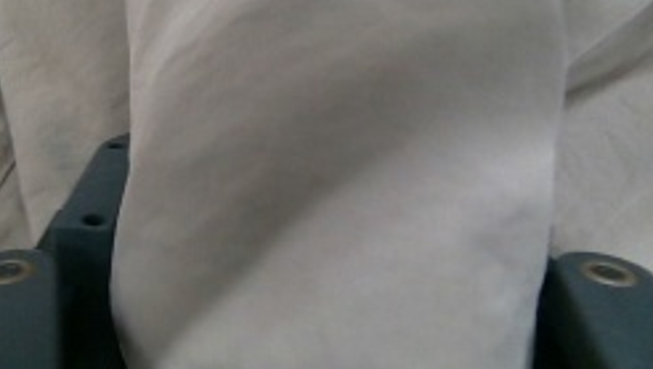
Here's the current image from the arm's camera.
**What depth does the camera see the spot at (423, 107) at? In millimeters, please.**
Roughly 67 millimeters from the viewpoint.

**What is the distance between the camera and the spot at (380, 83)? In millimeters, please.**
66 millimeters.

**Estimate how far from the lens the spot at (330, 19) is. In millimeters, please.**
It's roughly 67 millimeters from the lens.

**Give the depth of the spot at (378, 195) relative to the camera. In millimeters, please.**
Around 66 millimeters.

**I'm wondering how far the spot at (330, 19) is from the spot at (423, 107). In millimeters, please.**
About 15 millimeters, straight-line.

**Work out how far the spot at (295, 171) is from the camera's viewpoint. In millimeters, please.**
It's 68 millimeters away.

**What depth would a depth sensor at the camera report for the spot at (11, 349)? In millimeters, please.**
The depth is 55 millimeters.

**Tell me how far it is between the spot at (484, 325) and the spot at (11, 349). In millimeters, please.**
That's roughly 51 millimeters.

